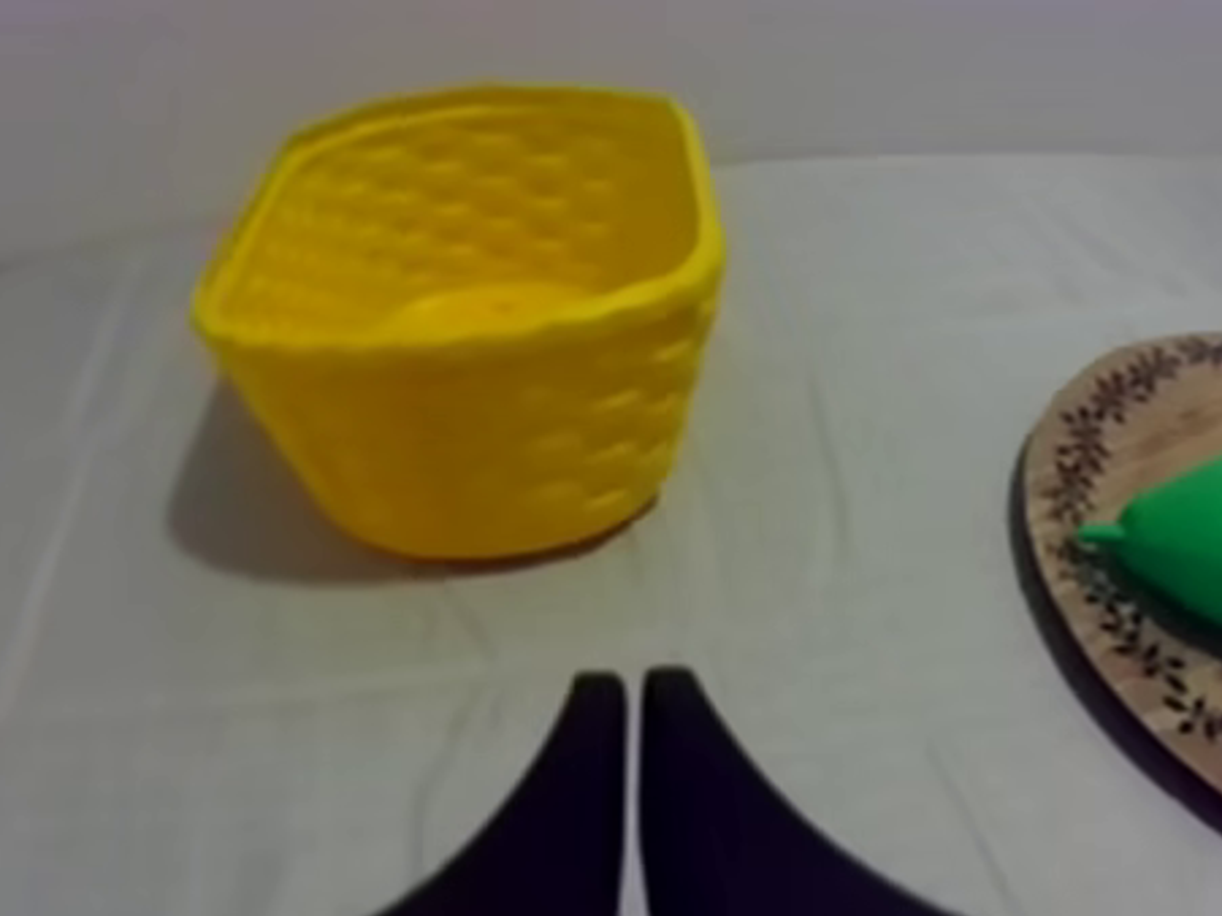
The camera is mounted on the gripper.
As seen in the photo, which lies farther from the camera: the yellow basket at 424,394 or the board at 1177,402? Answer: board
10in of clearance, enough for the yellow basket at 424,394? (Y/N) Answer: Y.
